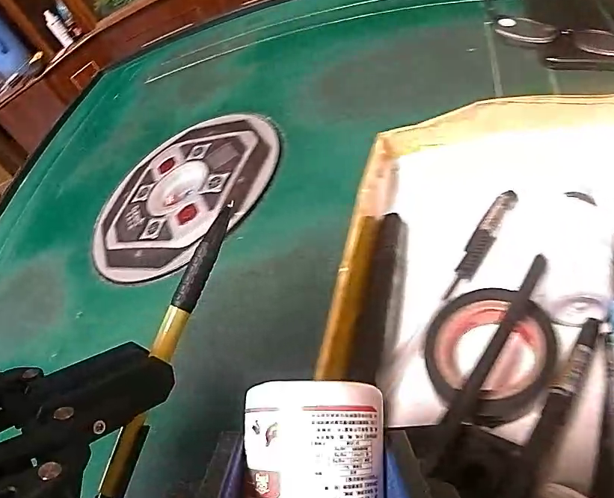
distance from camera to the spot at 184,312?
17.5 cm
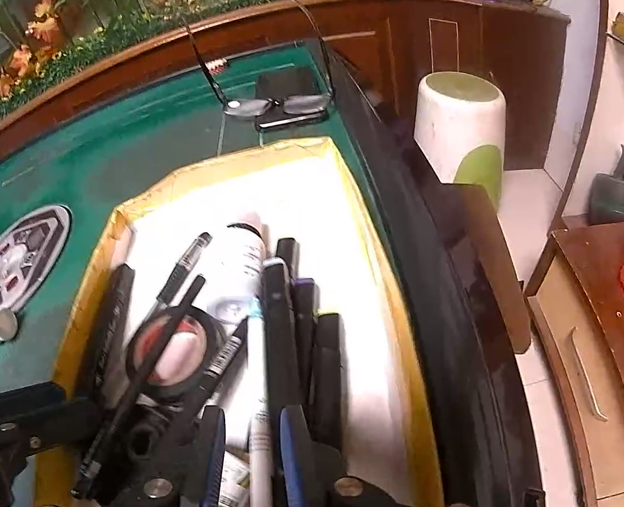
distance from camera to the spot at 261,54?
58.1 cm
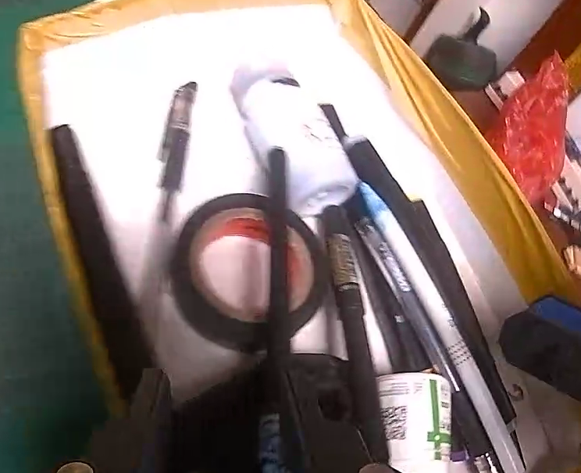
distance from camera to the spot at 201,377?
16.9 cm
